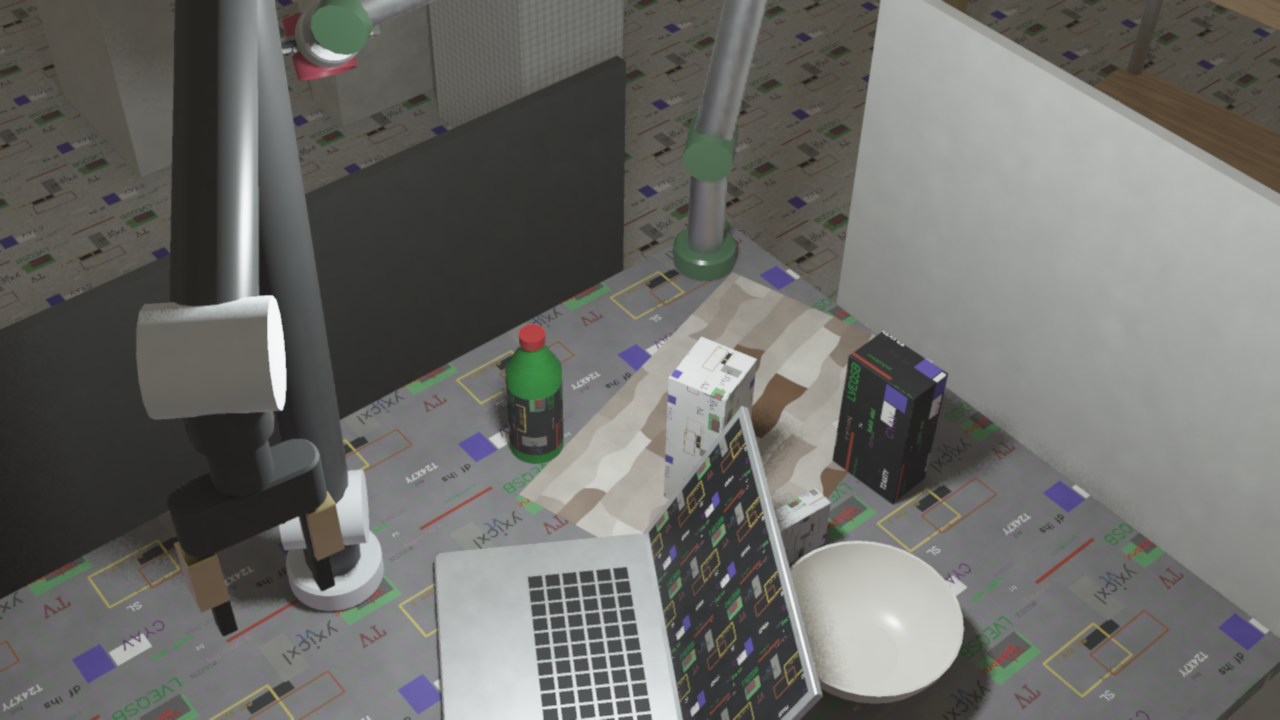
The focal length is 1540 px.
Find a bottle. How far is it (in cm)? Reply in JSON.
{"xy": [534, 399], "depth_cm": 176.0}
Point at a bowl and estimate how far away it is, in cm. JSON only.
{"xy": [876, 620], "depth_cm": 167.9}
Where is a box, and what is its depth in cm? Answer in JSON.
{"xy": [703, 404], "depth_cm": 166.3}
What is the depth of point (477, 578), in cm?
170.1
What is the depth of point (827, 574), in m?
1.68
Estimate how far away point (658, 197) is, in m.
3.33
